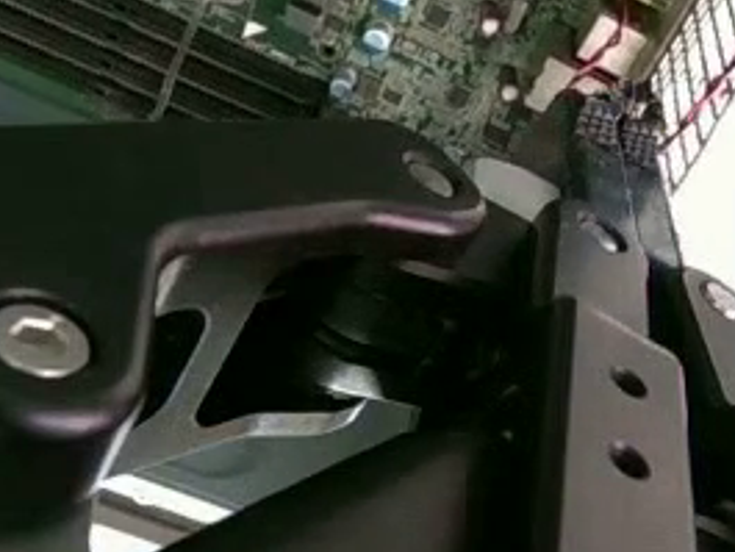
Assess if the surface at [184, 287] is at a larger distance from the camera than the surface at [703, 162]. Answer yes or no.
No
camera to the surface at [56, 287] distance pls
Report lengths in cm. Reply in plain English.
Roughly 8 cm.
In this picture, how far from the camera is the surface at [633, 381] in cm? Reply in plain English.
10 cm, roughly.
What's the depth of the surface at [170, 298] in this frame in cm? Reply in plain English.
Around 10 cm.
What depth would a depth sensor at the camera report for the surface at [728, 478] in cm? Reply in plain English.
Maybe 11 cm.
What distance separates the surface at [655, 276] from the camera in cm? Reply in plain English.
13 cm from the camera.
